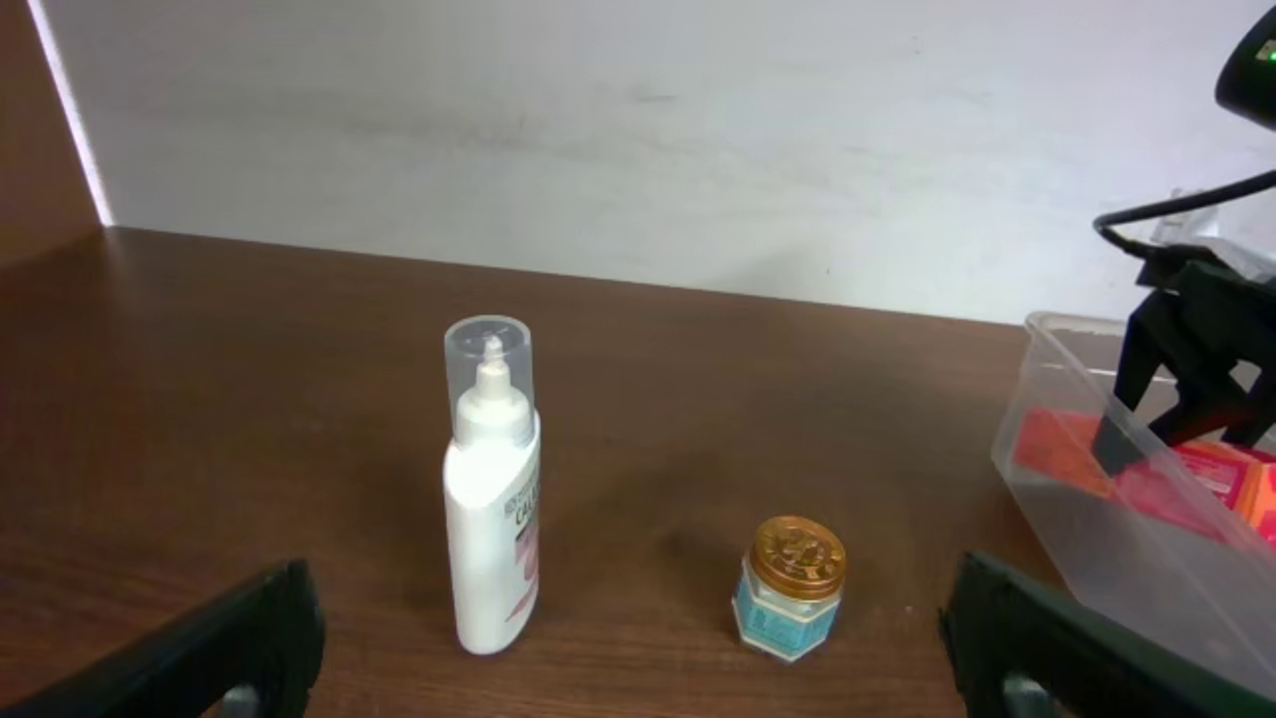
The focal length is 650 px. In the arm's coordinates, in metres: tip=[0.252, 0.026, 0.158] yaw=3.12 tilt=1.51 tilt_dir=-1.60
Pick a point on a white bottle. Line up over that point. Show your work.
White bottle: at (493, 451)
Where the gripper would land: below the picture
Error right in the picture ≈ -0.044 m
Error up in the picture ≈ 0.115 m
Picture right, in the arm's axes = (cos(yaw), sin(yaw)) = (cos(3.12), sin(3.12)) = (-1.000, 0.022)
Picture up, in the arm's axes = (-sin(yaw), cos(yaw)) = (-0.022, -1.000)
Move = error right · picture right + error up · picture up = -0.044 · (-1.000, 0.022) + 0.115 · (-0.022, -1.000) = (0.041, -0.116) m
New position = tip + move = (0.252, 0.026) + (0.041, -0.116) = (0.293, -0.090) m
Length of the move = √(0.041² + (-0.116)²) = 0.123 m
Already lined up (within 0.02 m)? 0.123 ≥ 0.02, so no
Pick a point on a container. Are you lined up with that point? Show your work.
Container: at (1167, 567)
Where the gripper would land: below the picture
Error right in the picture ≈ 0.240 m
Error up in the picture ≈ 0.131 m
Picture right, in the arm's axes = (cos(yaw), sin(yaw)) = (cos(3.12), sin(3.12)) = (-1.000, 0.022)
Picture up, in the arm's axes = (-sin(yaw), cos(yaw)) = (-0.022, -1.000)
Move = error right · picture right + error up · picture up = 0.240 · (-1.000, 0.022) + 0.131 · (-0.022, -1.000) = (-0.243, -0.126) m
New position = tip + move = (0.252, 0.026) + (-0.243, -0.126) = (0.009, -0.100) m
Length of the move = √((-0.243)² + (-0.126)²) = 0.274 m
Lined up (within 0.02 m)? 0.274 ≥ 0.02, so no
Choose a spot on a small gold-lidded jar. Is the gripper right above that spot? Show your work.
Small gold-lidded jar: at (786, 599)
Where the gripper would land: below the picture
Error right in the picture ≈ 0.074 m
Error up in the picture ≈ 0.116 m
Picture right, in the arm's axes = (cos(yaw), sin(yaw)) = (cos(3.12), sin(3.12)) = (-1.000, 0.022)
Picture up, in the arm's axes = (-sin(yaw), cos(yaw)) = (-0.022, -1.000)
Move = error right · picture right + error up · picture up = 0.074 · (-1.000, 0.022) + 0.116 · (-0.022, -1.000) = (-0.077, -0.114) m
New position = tip + move = (0.252, 0.026) + (-0.077, -0.114) = (0.175, -0.088) m
Length of the move = √((-0.077)² + (-0.114)²) = 0.138 m
Lined up (within 0.02 m)? 0.138 ≥ 0.02, so no
